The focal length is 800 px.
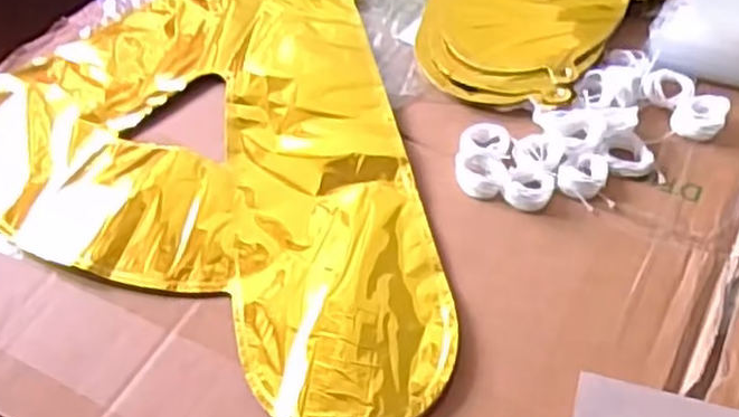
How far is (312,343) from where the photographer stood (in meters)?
0.392

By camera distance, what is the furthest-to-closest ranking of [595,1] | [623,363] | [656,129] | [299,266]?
1. [595,1]
2. [656,129]
3. [299,266]
4. [623,363]

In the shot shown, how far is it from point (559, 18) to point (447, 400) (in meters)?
0.284

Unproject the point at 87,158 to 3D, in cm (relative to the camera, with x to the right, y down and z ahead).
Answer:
(-17.5, -3.1, 49.9)

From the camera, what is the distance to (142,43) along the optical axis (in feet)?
1.962

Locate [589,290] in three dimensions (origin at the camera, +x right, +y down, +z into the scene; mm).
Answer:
(112, 42, 408)

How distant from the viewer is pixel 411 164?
0.469m

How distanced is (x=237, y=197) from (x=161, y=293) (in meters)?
0.072

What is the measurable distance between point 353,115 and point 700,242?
213mm

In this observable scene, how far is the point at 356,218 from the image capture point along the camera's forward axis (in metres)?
0.444

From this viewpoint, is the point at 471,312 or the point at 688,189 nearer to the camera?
the point at 471,312

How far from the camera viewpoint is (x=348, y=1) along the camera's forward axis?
0.584 meters

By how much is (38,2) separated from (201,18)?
1.884 feet

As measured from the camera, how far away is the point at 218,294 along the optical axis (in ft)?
1.399

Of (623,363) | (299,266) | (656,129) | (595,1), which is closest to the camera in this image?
(623,363)

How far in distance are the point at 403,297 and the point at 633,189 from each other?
0.488 feet

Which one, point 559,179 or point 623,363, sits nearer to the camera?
point 623,363

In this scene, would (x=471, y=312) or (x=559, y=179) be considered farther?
(x=559, y=179)

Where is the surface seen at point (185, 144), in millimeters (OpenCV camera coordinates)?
(-115, -40, 502)

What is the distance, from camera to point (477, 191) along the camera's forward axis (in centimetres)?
45.2

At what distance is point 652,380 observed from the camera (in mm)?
375

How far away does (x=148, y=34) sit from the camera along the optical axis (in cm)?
60.1

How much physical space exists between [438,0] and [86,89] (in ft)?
0.847
